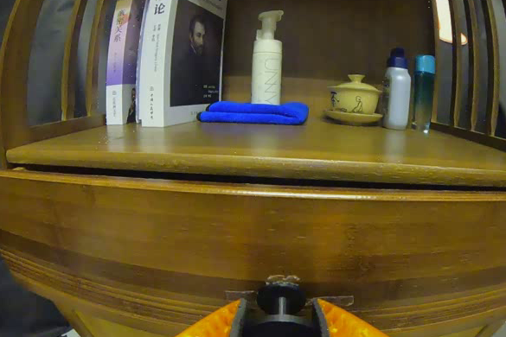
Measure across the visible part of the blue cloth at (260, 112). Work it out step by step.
Actual size ≈ 13.8 cm
Edges: (201, 112), (307, 113)
Apparent size = √((307 - 201)² + (113 - 112)²) = 106 px
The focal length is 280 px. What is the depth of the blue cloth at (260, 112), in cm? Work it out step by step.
Distance from the camera = focal length × actual size / apparent size = 280 × 13.8 / 106 = 36.5 cm
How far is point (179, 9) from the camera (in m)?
0.266
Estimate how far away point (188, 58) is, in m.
0.318
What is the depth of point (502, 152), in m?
0.248
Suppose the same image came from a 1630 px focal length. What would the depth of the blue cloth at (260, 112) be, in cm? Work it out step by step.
Distance from the camera = focal length × actual size / apparent size = 1630 × 13.8 / 106 = 212.2 cm
